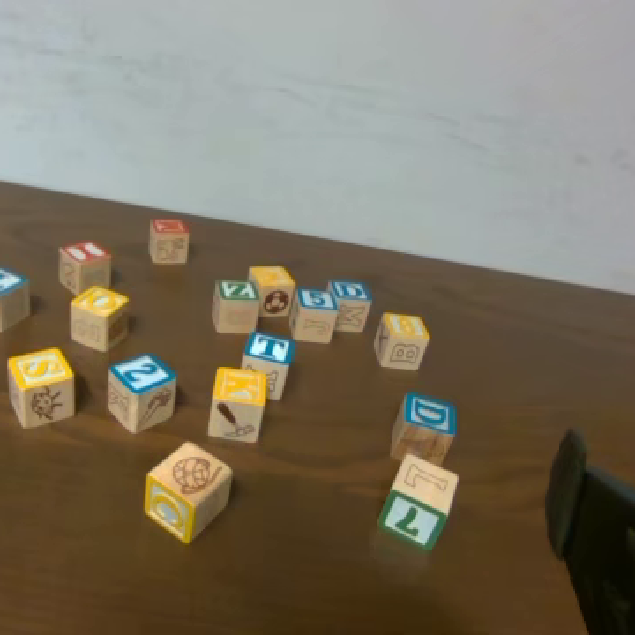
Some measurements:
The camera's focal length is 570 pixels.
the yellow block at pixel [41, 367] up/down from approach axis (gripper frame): 9.0 centimeters down
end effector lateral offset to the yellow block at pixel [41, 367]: 12.3 centimeters left
